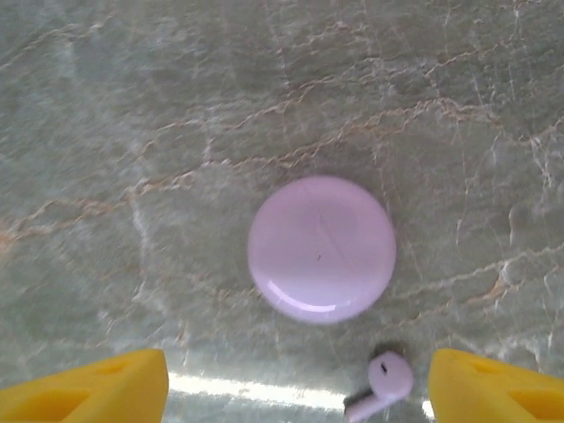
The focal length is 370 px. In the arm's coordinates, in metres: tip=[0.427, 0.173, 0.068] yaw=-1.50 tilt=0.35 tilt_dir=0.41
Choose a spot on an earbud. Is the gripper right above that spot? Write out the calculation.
Earbud: pixel (381, 384)
Spot straight below the gripper: (308, 319)
Offset right in the image ≈ 0.025 m
Offset up in the image ≈ -0.027 m
Image right, in the arm's axes = (cos(yaw), sin(yaw)) = (cos(-1.50), sin(-1.50)) = (0.071, -0.997)
Image up, in the arm's axes = (-sin(yaw), cos(yaw)) = (0.997, 0.071)
Move = offset right * image right + offset up * image up = 0.025 * (0.071, -0.997) + (-0.027) * (0.997, 0.071) = (-0.025, -0.027) m
Target = tip + move = (0.427, 0.173) + (-0.025, -0.027) = (0.402, 0.146) m
Length of the move = sqrt((-0.025)^2 + (-0.027)^2) = 0.037 m
Lined up (within 0.02 m)? 0.037 >= 0.02, so no
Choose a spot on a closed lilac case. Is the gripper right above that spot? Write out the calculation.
Closed lilac case: pixel (321, 248)
Spot straight below the gripper: (308, 319)
Offset right in the image ≈ 0.004 m
Offset up in the image ≈ 0.025 m
Image right, in the arm's axes = (cos(yaw), sin(yaw)) = (cos(-1.50), sin(-1.50)) = (0.071, -0.997)
Image up, in the arm's axes = (-sin(yaw), cos(yaw)) = (0.997, 0.071)
Move = offset right * image right + offset up * image up = 0.004 * (0.071, -0.997) + 0.025 * (0.997, 0.071) = (0.025, -0.002) m
Target = tip + move = (0.427, 0.173) + (0.025, -0.002) = (0.452, 0.171) m
Length of the move = sqrt(0.025^2 + (-0.002)^2) = 0.025 m
Lined up (within 0.02 m)? 0.025 >= 0.02, so no
